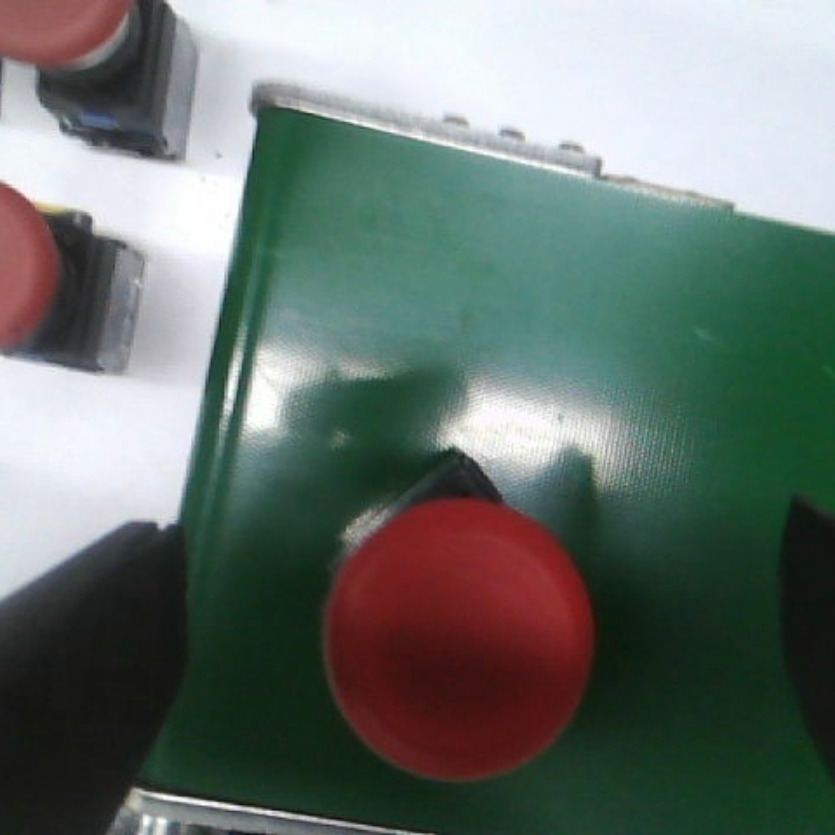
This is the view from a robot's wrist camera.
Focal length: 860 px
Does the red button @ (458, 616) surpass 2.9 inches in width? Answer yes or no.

no

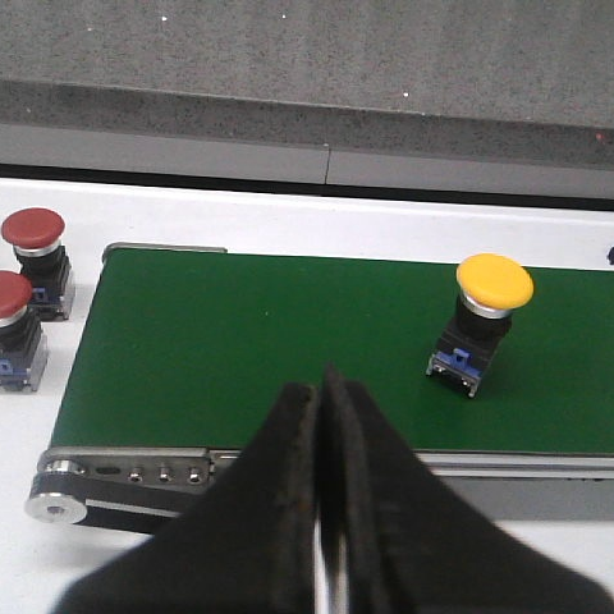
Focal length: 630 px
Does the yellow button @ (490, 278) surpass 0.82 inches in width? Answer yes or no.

yes

